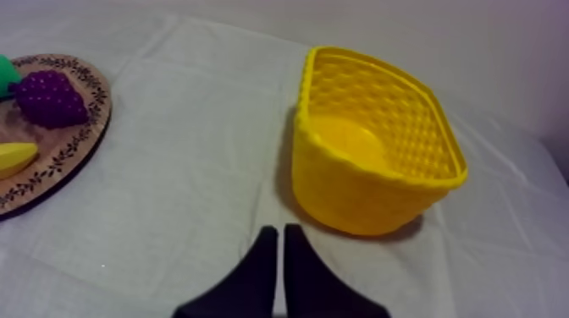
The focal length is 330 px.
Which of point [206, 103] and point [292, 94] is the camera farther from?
point [292, 94]

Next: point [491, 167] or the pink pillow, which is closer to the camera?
no pink pillow in this image

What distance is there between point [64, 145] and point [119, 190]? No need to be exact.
approx. 91 millimetres

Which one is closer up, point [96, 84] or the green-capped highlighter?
not in this picture

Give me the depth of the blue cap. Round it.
no blue cap in view

